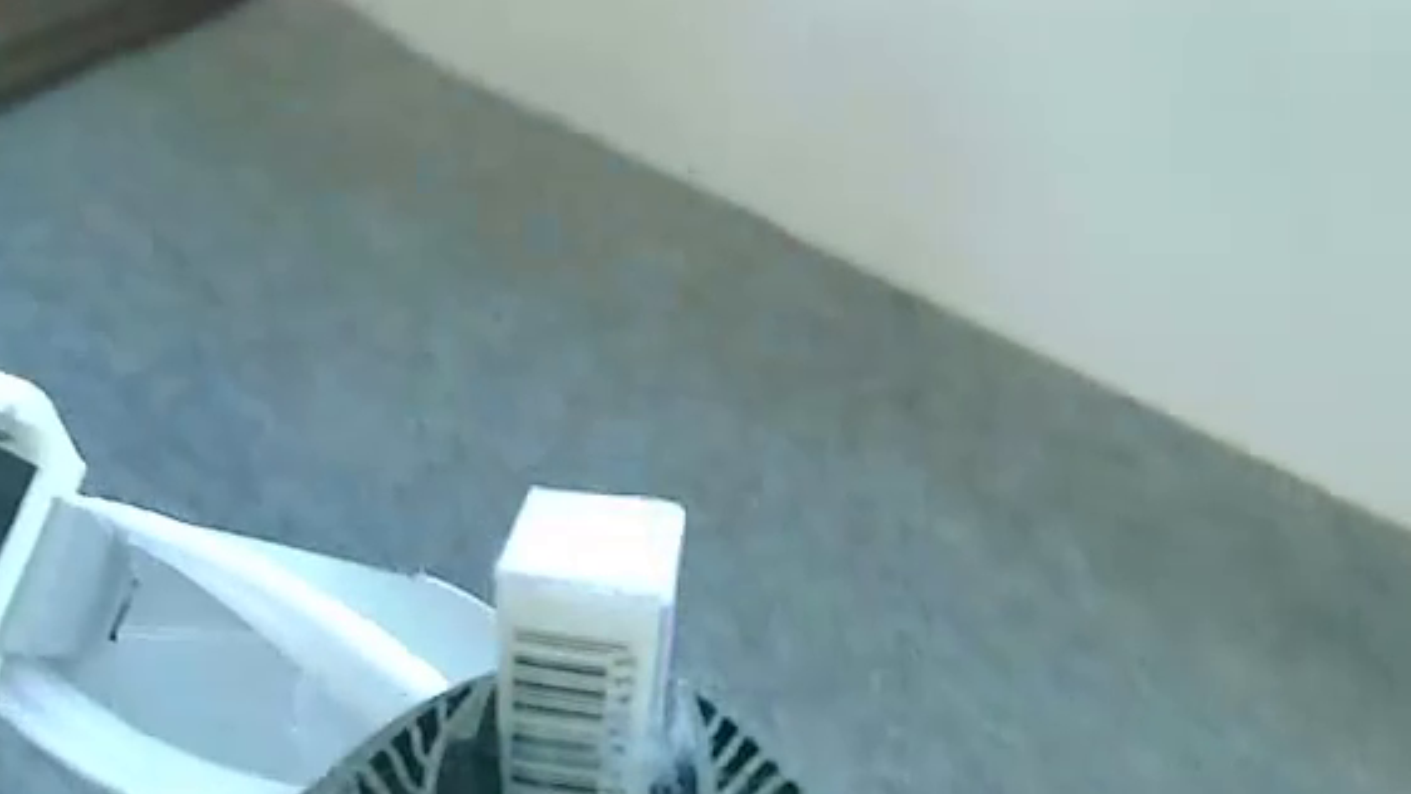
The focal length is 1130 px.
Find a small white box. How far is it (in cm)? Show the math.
Pixel: (583, 724)
Edge pixels: (501, 757), (664, 768)
Span in the image = √((664 − 501)² + (768 − 757)²) = 163 px
True span ≈ 1.7 cm
Distance = focal length × true span ÷ span in the image = 1130 × 1.7 ÷ 163 = 11.8 cm
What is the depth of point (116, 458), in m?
0.467
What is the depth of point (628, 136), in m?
0.600
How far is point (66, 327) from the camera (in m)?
0.518
